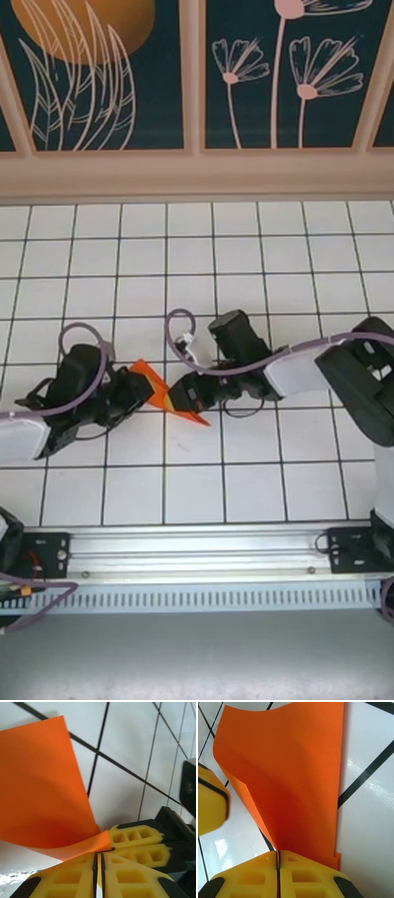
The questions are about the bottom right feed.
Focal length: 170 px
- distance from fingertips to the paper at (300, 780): 48mm
